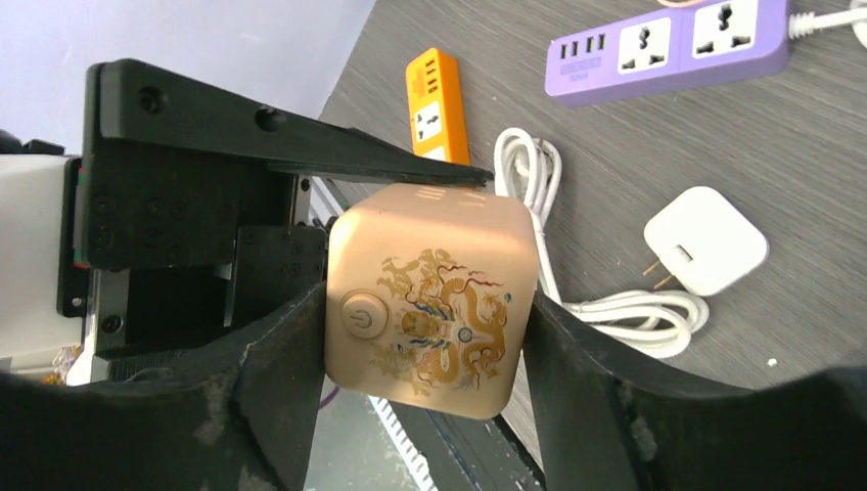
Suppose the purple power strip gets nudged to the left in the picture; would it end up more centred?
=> yes
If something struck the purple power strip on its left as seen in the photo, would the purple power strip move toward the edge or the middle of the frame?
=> the edge
